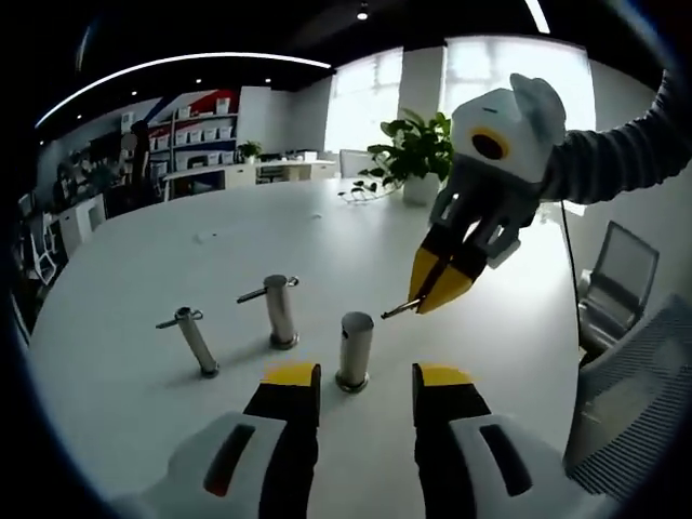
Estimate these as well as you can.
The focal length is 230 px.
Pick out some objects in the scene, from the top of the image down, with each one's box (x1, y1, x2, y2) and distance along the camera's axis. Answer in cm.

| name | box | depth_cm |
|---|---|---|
| white storage box | [216, 97, 230, 115] | 333.7 |
| green potted plant | [351, 109, 453, 205] | 67.6 |
| white storage box | [218, 127, 232, 139] | 367.9 |
| white storage box | [203, 128, 217, 142] | 343.4 |
| green potted plant | [238, 141, 262, 163] | 263.1 |
| gray mesh office chair | [340, 149, 376, 178] | 161.3 |
| white storage box | [175, 158, 188, 171] | 329.0 |
| white desk | [162, 160, 336, 201] | 234.3 |

